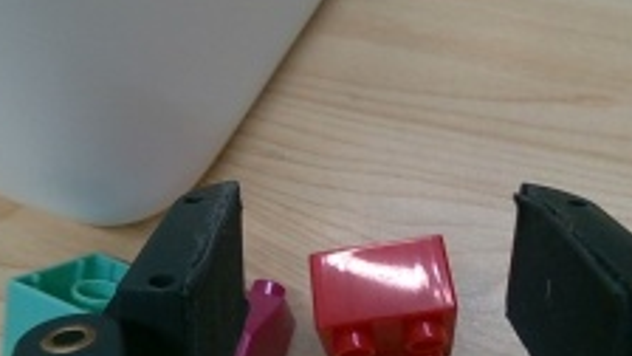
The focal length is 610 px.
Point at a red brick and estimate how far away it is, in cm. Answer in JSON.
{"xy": [382, 300], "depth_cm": 12.9}
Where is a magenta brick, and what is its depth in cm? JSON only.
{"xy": [258, 348], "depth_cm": 13.7}
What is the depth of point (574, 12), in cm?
21.6
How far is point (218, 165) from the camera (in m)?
0.20
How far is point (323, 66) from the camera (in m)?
0.22
